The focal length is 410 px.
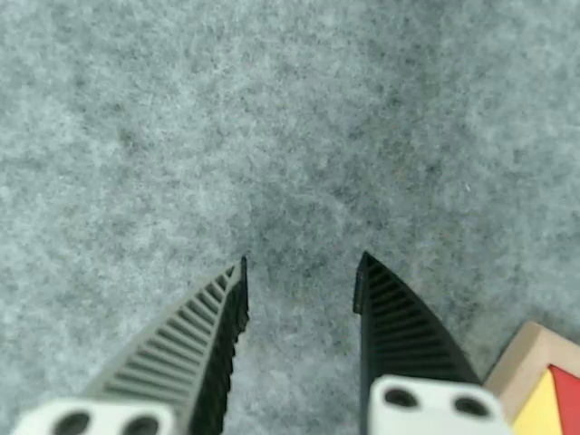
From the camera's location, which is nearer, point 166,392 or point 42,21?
point 166,392

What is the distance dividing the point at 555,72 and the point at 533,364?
0.323ft

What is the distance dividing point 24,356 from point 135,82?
92mm

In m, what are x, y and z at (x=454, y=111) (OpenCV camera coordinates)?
(0.053, -0.035, 0.133)

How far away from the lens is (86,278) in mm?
127

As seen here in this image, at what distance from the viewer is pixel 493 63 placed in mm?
132

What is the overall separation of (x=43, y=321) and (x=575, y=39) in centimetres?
19.3

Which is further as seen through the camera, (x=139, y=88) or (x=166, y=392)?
(x=139, y=88)

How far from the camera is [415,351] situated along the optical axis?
8.9cm

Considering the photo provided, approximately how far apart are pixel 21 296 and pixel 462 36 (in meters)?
0.159

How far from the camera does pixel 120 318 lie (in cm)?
13.0

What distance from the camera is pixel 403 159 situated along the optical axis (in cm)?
13.3

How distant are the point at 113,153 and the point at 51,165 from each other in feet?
0.059

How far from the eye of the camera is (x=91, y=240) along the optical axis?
12.5 cm

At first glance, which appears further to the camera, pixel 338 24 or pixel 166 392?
pixel 338 24

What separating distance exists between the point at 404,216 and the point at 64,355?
11.8cm

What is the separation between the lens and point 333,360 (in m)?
0.141

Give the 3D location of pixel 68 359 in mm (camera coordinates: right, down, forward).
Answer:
(-70, 45, 130)

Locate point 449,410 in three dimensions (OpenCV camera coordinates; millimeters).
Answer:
(28, 33, 71)

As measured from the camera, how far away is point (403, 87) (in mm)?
130

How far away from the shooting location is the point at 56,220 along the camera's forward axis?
12.3cm
